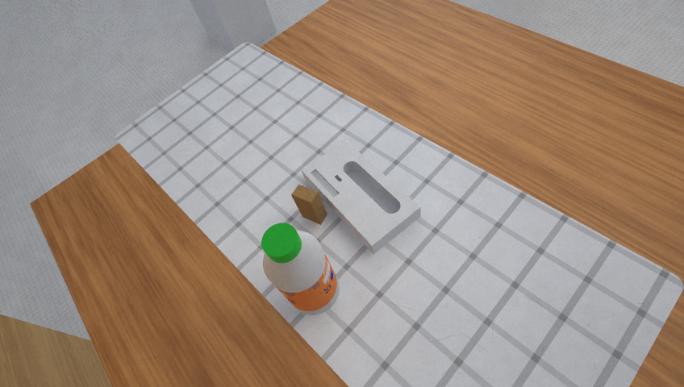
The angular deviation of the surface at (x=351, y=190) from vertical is 90 deg.
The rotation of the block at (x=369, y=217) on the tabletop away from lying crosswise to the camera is 53 deg.
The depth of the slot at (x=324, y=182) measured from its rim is 0.004 meters.
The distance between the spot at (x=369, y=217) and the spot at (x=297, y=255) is 0.131 meters.
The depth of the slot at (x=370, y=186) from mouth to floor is 0.020 meters.
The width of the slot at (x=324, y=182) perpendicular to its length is 0.008 meters.
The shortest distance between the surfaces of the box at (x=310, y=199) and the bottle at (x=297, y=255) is 0.051 meters.
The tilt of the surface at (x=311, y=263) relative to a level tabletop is 60 deg.
